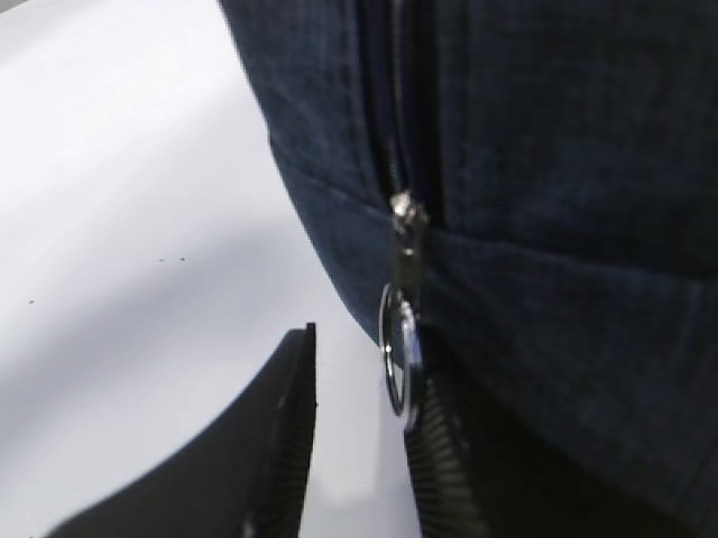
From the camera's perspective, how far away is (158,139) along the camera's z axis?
305mm

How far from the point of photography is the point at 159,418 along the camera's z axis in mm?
177

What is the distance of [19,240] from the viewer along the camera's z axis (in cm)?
26.8

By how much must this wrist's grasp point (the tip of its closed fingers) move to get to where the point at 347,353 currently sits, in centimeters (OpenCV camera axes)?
(-0.3, 0.8, 5.6)

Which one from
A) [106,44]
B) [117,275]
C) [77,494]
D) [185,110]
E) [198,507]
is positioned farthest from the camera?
[106,44]

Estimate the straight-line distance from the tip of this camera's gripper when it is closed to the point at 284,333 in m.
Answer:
0.072

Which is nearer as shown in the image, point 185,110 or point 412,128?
point 412,128

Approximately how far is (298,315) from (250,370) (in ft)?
0.082

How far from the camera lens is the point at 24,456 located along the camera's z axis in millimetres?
180

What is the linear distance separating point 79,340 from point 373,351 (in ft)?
0.381

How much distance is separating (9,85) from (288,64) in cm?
43.3

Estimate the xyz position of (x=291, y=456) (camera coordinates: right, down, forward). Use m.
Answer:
(-0.011, 0.034, 0.089)

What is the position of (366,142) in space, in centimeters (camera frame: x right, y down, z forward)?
(0.1, -1.5, 8.0)

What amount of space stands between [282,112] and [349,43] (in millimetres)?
23

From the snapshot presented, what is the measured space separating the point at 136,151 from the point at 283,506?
26.3cm

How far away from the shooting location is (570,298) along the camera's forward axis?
0.253ft

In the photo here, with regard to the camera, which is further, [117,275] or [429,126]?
[117,275]

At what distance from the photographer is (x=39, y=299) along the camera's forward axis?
0.233 metres

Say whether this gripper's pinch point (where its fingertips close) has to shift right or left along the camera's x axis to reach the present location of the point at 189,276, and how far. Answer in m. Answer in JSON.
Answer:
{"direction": "left", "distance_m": 0.068}

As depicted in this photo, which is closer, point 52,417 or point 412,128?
point 412,128

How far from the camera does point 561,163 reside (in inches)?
2.52

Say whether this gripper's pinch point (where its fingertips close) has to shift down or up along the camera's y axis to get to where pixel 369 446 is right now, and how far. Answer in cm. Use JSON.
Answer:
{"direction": "down", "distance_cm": 3.0}

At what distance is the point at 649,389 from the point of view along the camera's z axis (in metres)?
0.080

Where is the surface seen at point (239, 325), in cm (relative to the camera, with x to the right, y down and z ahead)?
(-4.3, 2.7, 19.6)

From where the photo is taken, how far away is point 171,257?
232 mm

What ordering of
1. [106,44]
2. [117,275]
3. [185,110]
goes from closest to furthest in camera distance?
[117,275] < [185,110] < [106,44]
